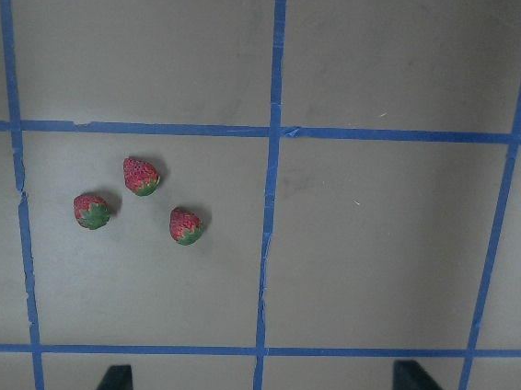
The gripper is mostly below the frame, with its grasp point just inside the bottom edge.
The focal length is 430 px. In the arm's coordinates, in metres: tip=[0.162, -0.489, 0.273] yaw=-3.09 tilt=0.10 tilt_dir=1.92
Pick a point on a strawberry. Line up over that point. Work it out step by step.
Strawberry: at (141, 177)
Going straight down, the gripper lands at: (233, 222)
Offset right in the picture ≈ -0.085 m
Offset up in the picture ≈ 0.050 m
Picture right, in the arm's axes = (cos(yaw), sin(yaw)) = (cos(-3.09), sin(-3.09)) = (-0.999, -0.052)
Picture up, in the arm's axes = (-sin(yaw), cos(yaw)) = (0.052, -0.999)
Move = offset right × picture right + offset up × picture up = -0.085 × (-0.999, -0.052) + 0.050 × (0.052, -0.999) = (0.088, -0.046) m
New position = tip + move = (0.162, -0.489) + (0.088, -0.046) = (0.250, -0.535) m
Distance to move = √(0.088² + (-0.046)²) = 0.099 m
Lined up before the move (within 0.02 m)? 0.099 ≥ 0.02, so no
